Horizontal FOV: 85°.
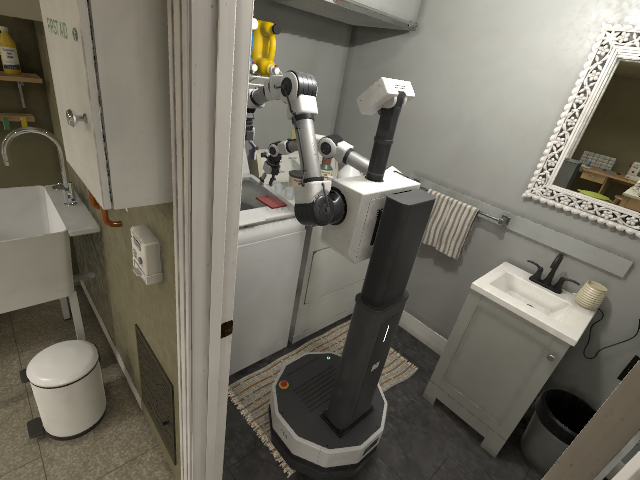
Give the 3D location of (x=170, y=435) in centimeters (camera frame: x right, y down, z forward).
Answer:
(-58.4, 76.3, 136.0)

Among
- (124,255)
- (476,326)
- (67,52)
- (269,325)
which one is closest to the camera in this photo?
(67,52)

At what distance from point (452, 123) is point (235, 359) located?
1.828m

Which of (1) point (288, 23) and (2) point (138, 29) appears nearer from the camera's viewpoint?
(2) point (138, 29)

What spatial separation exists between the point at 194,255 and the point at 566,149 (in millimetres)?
1734

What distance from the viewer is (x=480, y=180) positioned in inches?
78.21

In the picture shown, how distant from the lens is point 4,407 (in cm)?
162.2

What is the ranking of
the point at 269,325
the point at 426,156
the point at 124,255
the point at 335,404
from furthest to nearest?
the point at 426,156, the point at 269,325, the point at 335,404, the point at 124,255

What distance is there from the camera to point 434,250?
229.4cm

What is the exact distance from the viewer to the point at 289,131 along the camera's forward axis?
244.3cm

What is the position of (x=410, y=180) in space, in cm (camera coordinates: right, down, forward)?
(33.5, -22.0, 128.8)

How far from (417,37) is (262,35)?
3.198ft

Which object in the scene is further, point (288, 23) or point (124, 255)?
point (288, 23)

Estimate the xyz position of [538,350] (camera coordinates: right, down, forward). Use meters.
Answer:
(0.972, 0.492, 1.549)

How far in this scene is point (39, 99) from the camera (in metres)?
1.862

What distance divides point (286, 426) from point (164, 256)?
96.3 cm

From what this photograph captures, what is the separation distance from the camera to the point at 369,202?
110.5 cm

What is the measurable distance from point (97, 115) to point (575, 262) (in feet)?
6.672

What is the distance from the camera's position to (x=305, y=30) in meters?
2.177

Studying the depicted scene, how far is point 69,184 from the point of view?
5.104ft

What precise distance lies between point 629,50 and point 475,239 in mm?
1066

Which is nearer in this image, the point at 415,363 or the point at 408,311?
the point at 415,363

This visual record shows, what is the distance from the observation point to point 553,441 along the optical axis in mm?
1686
